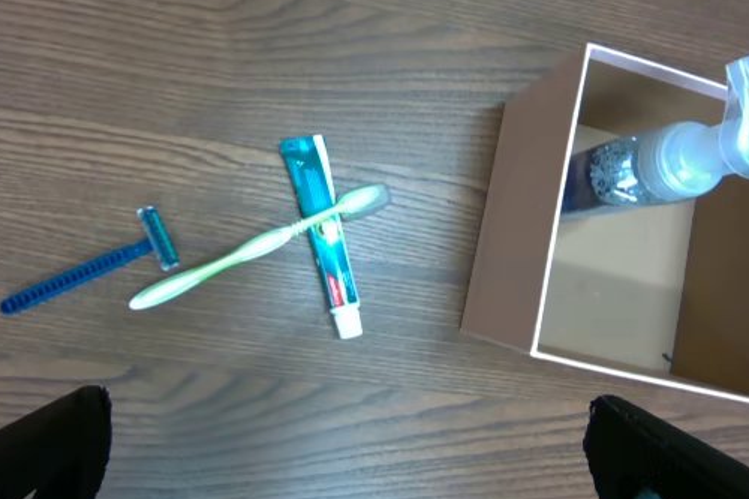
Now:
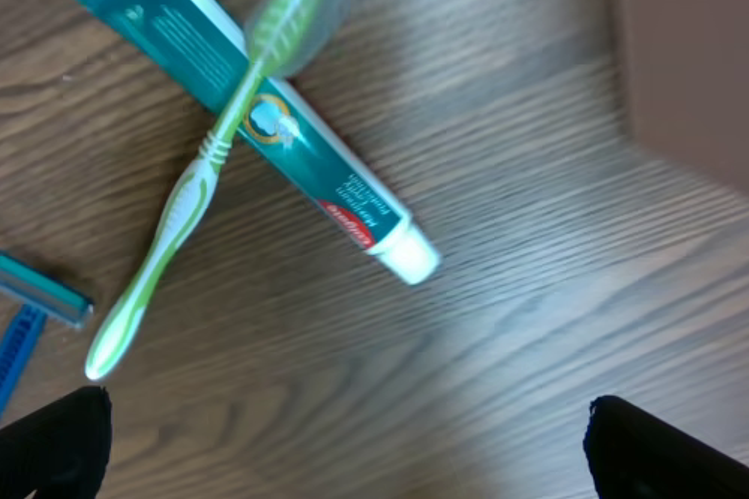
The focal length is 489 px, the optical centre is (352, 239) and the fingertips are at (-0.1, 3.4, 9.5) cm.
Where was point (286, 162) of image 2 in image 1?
[324, 249]
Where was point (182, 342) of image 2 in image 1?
[194, 316]
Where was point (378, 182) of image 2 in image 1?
[354, 281]
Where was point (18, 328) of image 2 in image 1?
[118, 254]
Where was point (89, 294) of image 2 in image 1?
[178, 258]
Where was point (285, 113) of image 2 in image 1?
[336, 231]
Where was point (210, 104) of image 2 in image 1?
[305, 211]
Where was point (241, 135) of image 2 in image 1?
[311, 229]
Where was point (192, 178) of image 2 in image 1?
[276, 234]
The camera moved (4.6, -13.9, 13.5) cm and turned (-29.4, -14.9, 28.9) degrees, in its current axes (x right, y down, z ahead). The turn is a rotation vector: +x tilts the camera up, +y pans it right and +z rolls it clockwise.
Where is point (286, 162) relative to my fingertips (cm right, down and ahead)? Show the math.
Same point in image 1: (324, 249)
Lens distortion: small
With the camera's turn undone = (324, 249) rotated by (29.4, 14.9, -28.9) degrees = (394, -35)
Parallax in y = -35 - 162 = -197 px
Pixels from centre = -35 - 239 = -274 px
Depth = (focal length · move down - pixels from centre · move ahead) / parallax = (489 · (-13.9) - (-274) · 13.5) / (-197) = (-6797.1 - (-3699)) / (-197) = -3098.1 / (-197) = 15.7 cm
Right of the camera = (x - centre x) · depth / focal length = (286 - 352) · 15.7 / 489 = -2.1 cm
Down from the camera = (y - centre y) · depth / focal length = (162 - 239) · 15.7 / 489 = -2.5 cm
From the fingertips = (right, down, depth) - fingertips = (-2.1, -2.5, 15.7) - (-0.1, 3.4, 9.5) = (-2.0, -5.9, 6.2) cm
Would closing now pinch that exact spot? no
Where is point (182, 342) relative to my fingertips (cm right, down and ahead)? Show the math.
Same point in image 1: (194, 316)
Lens distortion: small
With the camera's turn undone = (194, 316) rotated by (29.4, 14.9, -28.9) degrees = (314, 104)
Parallax in y = 104 - 342 = -238 px
Pixels from centre = 104 - 239 = -135 px
Depth = (focal length · move down - pixels from centre · move ahead) / parallax = (489 · (-13.9) - (-135) · 13.5) / (-238) = (-6797.1 - (-1822.5)) / (-238) = -4974.6 / (-238) = 20.9 cm
Right of the camera = (x - centre x) · depth / focal length = (182 - 352) · 20.9 / 489 = -7.3 cm
Down from the camera = (y - centre y) · depth / focal length = (342 - 239) · 20.9 / 489 = 4.4 cm
From the fingertips = (right, down, depth) - fingertips = (-7.3, 4.4, 20.9) - (-0.1, 3.4, 9.5) = (-7.2, 1.0, 11.4) cm
Would closing now pinch that exact spot? no
